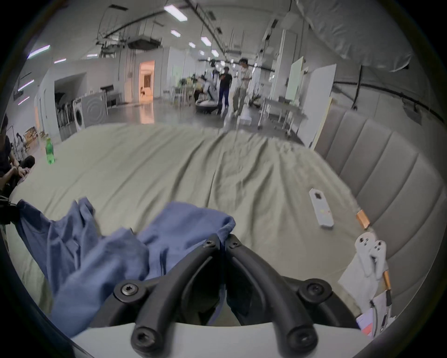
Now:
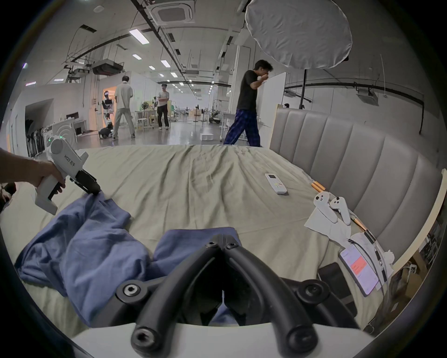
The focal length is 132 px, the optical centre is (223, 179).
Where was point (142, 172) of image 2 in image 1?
[157, 163]
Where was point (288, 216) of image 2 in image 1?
[325, 266]
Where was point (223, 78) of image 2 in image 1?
[267, 62]
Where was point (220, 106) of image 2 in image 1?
[262, 91]
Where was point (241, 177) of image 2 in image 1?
[280, 192]
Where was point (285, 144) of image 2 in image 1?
[335, 150]
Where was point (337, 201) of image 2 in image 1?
[378, 246]
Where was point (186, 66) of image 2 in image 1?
[228, 46]
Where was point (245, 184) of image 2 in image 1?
[285, 205]
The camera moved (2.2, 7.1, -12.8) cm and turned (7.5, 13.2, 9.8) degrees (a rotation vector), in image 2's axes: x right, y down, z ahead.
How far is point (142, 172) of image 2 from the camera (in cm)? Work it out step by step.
In image 1: (157, 163)
Lens distortion: too large to triangulate
Depth by eye ≈ 47.2 cm
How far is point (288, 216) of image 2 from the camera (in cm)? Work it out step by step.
In image 1: (325, 266)
Lens distortion: too large to triangulate
Depth by eye ≈ 34.3 cm
